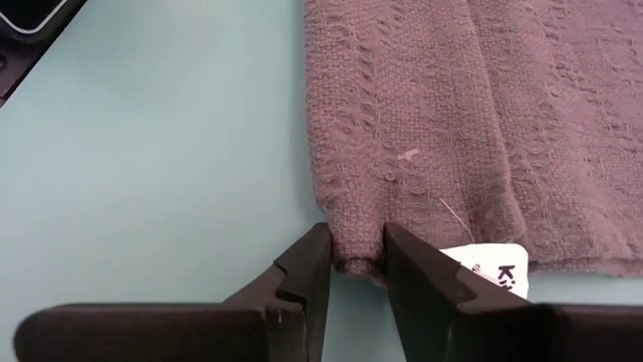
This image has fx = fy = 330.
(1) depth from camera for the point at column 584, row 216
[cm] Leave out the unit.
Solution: 12.6
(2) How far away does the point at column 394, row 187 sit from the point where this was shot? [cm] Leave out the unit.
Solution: 11.9
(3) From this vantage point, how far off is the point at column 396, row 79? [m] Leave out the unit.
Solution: 0.136
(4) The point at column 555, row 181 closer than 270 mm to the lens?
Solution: Yes.
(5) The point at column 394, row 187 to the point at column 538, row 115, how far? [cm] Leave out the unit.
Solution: 7.7
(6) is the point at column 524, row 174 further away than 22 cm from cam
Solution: No.
